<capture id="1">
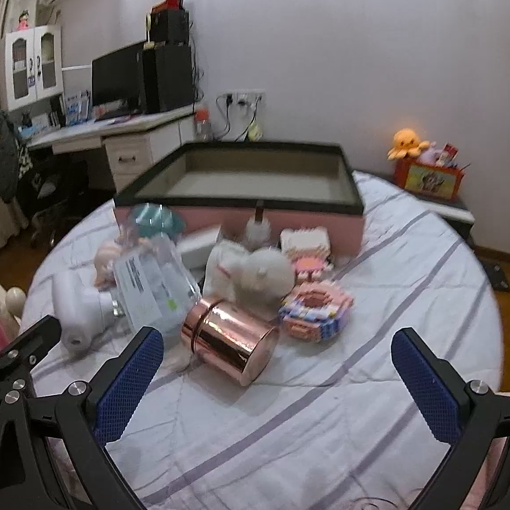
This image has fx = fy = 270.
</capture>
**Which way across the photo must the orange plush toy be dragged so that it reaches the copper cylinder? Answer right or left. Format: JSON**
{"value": "left"}

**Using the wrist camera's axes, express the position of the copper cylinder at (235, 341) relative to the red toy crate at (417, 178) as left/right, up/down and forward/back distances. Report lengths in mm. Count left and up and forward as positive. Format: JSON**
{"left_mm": 688, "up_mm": -402, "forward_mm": -972}

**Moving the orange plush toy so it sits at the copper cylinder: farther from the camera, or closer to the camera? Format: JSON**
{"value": "closer"}

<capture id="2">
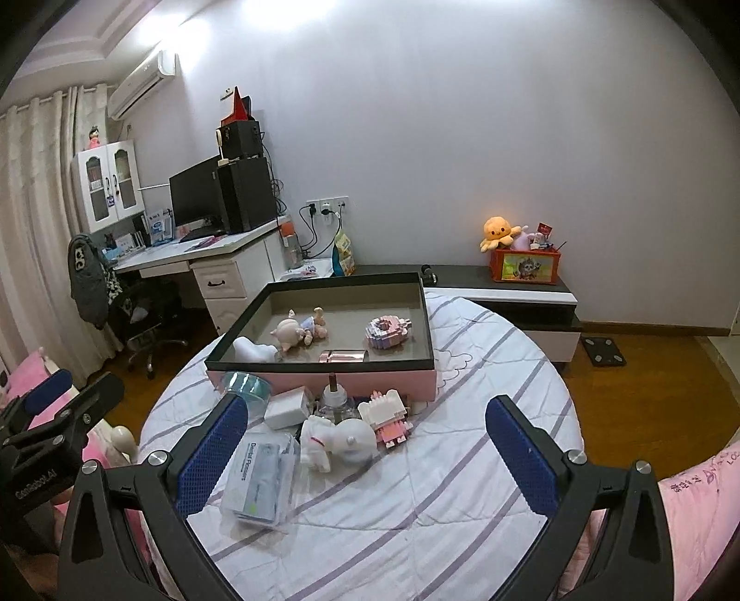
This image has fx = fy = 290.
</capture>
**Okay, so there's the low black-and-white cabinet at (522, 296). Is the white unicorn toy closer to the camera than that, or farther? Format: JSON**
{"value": "closer"}

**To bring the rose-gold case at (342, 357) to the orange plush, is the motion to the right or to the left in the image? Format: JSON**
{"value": "right"}

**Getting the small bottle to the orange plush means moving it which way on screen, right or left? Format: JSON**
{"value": "right"}

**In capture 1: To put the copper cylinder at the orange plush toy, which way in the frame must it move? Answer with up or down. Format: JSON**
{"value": "up"}

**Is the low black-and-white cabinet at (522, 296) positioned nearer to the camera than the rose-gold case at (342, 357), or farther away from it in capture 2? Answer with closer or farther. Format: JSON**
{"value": "farther"}

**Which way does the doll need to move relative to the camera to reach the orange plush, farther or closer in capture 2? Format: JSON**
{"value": "farther"}

